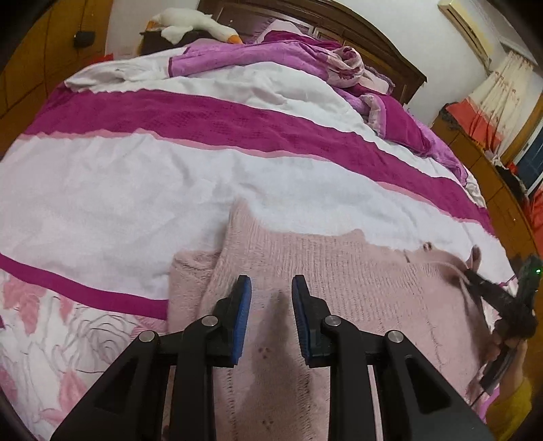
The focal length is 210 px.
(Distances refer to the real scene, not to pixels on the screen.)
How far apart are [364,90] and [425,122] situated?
187.5 centimetres

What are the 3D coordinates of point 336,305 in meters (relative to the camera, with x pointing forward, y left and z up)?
(0.145, -0.049, -0.059)

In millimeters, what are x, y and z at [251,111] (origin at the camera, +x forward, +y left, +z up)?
(323, 35, 202)

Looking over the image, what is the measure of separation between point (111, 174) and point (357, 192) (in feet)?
0.951

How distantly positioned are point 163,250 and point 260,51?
490 millimetres

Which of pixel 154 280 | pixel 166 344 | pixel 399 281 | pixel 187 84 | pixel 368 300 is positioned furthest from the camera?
pixel 187 84

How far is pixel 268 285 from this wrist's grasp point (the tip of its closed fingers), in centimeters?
1.2

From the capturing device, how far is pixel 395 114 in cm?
48.3

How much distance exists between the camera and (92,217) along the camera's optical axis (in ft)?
0.422

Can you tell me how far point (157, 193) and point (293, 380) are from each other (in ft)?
0.599

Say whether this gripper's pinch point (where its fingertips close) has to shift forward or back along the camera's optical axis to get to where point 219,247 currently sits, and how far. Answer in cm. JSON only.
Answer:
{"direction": "forward", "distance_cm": 2.6}

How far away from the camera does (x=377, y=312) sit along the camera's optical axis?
0.150 metres

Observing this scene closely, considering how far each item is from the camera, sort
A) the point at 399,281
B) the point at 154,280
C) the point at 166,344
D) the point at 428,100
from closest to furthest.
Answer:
1. the point at 166,344
2. the point at 154,280
3. the point at 399,281
4. the point at 428,100

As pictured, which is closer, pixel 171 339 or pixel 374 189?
pixel 171 339

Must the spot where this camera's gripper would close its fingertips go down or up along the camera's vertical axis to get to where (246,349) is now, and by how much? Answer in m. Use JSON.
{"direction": "down", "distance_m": 0.039}

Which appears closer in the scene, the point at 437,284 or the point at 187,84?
the point at 437,284

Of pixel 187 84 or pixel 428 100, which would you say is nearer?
pixel 187 84

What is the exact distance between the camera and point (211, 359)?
62mm

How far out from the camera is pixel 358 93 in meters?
0.563

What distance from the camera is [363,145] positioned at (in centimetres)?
38.5

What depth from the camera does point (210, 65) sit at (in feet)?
1.174

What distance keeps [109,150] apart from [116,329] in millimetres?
195

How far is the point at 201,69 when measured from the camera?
1.169 feet

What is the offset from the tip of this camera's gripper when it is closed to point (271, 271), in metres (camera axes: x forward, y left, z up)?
(0.018, 0.000, 0.003)

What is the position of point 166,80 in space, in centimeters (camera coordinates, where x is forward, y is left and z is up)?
(32.3, 22.8, 31.8)

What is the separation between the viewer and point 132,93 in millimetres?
273

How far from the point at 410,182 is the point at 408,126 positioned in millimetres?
285
